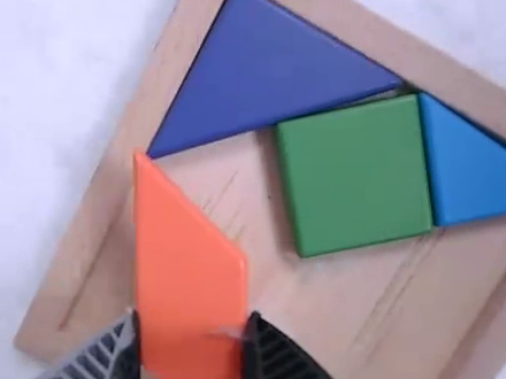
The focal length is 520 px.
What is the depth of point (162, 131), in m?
0.137
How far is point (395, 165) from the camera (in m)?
0.137
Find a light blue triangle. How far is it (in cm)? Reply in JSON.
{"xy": [478, 180], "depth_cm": 13.7}
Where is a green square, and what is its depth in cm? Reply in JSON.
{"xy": [354, 171], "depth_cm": 13.7}
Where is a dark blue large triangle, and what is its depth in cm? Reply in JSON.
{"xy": [267, 68], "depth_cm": 13.4}
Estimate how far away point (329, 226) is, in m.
0.139
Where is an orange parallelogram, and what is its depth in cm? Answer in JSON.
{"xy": [190, 270], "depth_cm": 11.8}
